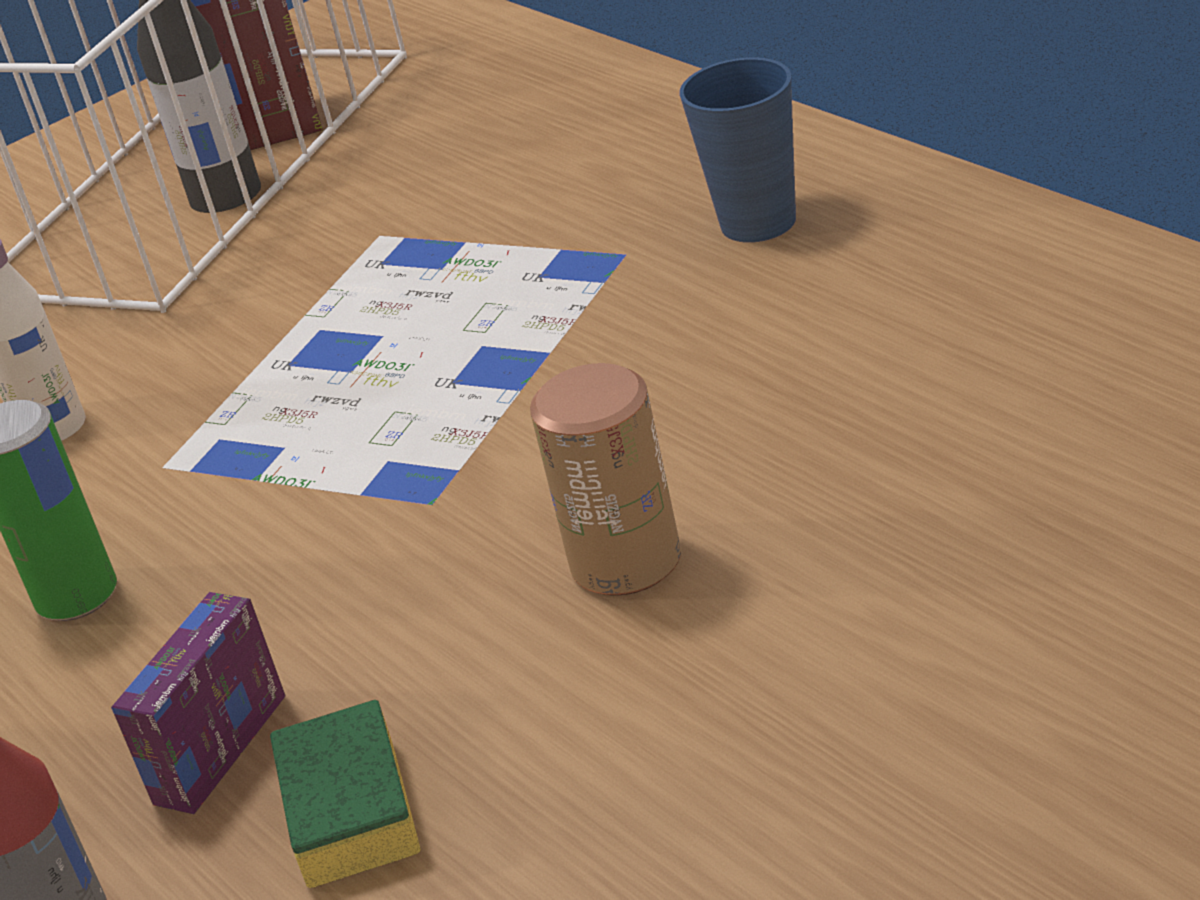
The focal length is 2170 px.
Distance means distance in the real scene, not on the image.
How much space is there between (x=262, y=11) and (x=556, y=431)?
2.184 feet

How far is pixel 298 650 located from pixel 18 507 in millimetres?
185

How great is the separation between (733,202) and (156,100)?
1.580 ft

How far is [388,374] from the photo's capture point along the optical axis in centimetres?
149.0

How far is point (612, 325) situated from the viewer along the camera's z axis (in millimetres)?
1487

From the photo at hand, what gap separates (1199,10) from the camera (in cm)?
359.9

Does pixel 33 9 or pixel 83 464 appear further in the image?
pixel 33 9

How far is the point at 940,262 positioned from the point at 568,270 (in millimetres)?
267

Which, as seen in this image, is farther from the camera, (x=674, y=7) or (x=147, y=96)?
(x=674, y=7)

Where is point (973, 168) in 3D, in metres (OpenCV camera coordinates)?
(0.269, -0.203, 1.568)

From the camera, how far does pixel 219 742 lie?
46.36 inches

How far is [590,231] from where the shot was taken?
1.599 m

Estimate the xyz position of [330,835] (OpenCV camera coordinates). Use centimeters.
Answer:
(-13.5, 19.3, 108.7)

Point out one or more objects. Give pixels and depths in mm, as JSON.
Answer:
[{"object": "box", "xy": [199, 702], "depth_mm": 1157}, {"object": "sponge", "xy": [343, 794], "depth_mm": 1109}]

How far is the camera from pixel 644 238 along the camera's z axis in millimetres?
1575

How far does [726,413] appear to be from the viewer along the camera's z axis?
4.514 ft

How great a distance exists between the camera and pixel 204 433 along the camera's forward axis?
1473 mm
